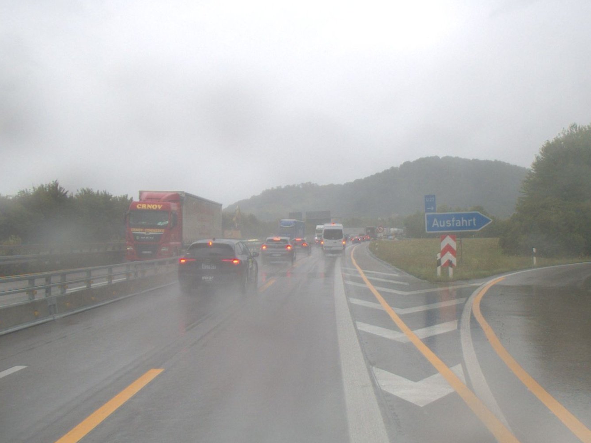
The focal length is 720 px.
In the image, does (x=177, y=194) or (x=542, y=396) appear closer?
(x=542, y=396)

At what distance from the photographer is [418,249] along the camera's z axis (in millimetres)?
28404

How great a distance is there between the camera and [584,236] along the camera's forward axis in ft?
190

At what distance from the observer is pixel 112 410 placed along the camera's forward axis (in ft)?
20.9

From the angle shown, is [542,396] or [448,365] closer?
[542,396]

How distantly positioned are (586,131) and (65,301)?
67285 mm

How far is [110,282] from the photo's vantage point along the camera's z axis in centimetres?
1716

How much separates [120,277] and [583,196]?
176 feet

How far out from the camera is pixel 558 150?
6344cm

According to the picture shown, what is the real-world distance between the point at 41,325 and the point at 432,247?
1848 cm

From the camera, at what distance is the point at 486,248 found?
27935 mm

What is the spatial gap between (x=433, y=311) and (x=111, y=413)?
75.7ft

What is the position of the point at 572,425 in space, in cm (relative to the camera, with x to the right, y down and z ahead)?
(227, 160, 574)

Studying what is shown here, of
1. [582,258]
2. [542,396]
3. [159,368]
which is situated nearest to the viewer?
[542,396]

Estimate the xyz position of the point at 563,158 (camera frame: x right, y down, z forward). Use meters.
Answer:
(24.08, -5.43, 63.25)

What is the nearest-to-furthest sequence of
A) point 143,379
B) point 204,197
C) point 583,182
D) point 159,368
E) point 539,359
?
point 143,379
point 159,368
point 204,197
point 539,359
point 583,182

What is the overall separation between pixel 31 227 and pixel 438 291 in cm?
1872

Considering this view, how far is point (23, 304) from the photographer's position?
12.7 m

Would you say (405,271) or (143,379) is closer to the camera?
(143,379)

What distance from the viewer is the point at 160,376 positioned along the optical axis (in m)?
7.91

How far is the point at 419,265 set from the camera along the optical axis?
2843 centimetres

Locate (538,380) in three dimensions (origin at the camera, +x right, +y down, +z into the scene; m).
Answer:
(2.66, 1.66, 7.67)

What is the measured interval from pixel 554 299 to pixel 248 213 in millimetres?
14728
